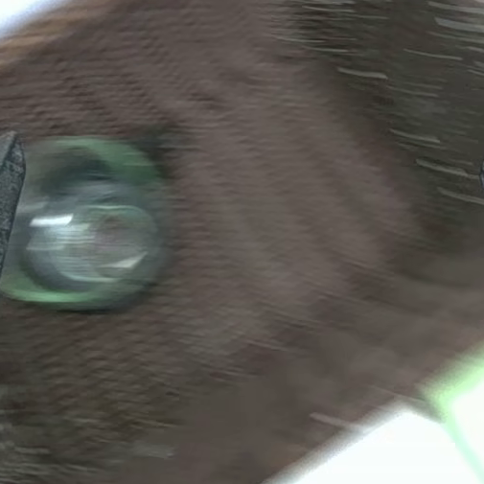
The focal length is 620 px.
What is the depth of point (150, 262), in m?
0.300
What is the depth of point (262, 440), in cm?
20.8
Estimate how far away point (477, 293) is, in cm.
19.2
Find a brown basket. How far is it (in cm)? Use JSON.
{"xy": [301, 36], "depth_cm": 32.5}
